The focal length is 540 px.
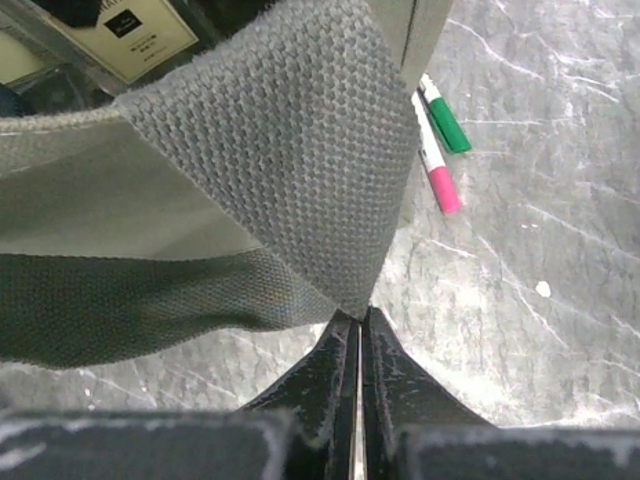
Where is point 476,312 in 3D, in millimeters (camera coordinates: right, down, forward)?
(103, 48, 347)

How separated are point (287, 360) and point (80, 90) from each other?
0.665 feet

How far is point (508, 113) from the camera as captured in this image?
37.1cm

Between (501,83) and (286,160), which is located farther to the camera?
(501,83)

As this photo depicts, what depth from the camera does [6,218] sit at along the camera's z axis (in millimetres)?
137

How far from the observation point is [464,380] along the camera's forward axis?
0.34m

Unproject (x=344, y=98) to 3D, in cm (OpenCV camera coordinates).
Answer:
(0.5, -2.6, 10.1)

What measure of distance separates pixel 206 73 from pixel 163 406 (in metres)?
0.31

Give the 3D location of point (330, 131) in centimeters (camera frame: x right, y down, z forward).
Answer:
(0.2, -2.1, 10.4)

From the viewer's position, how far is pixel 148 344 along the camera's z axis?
0.19m

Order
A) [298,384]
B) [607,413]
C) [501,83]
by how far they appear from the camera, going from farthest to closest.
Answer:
[501,83] → [607,413] → [298,384]

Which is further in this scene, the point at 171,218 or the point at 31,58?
the point at 31,58

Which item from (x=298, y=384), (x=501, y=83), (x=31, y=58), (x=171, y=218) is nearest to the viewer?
(x=298, y=384)

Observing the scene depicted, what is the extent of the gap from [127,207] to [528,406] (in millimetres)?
287

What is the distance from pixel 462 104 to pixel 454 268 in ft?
0.38

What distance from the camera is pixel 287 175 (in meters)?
0.11

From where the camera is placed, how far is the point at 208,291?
0.626 feet

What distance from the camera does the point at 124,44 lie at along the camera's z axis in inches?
11.74

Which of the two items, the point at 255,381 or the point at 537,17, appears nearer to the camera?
the point at 255,381

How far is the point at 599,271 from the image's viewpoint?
345 mm

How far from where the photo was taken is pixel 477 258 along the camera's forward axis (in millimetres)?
354

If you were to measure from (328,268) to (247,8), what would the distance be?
1.030ft

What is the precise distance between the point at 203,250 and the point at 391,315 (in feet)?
0.64
